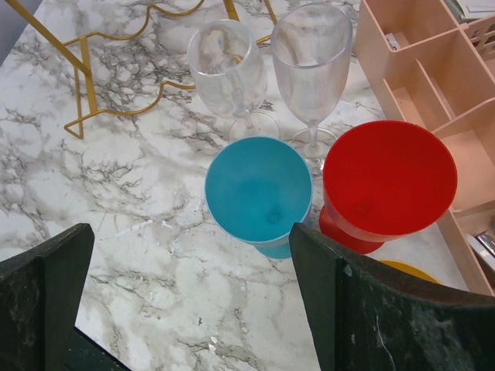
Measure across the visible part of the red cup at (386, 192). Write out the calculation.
Real size ≈ 8.2 cm
Edge pixels: (357, 126), (404, 234)
Apparent size = √((404 - 357)² + (234 - 126)²) = 118 px
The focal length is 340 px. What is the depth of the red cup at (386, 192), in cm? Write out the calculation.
Depth = focal length · real size / apparent size = 340 · 8.2 / 118 = 23.6 cm
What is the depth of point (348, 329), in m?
0.091
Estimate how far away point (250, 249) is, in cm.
40.6
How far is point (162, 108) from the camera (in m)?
0.507
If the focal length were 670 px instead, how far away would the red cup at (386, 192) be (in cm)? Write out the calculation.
Depth = focal length · real size / apparent size = 670 · 8.2 / 118 = 46.6 cm
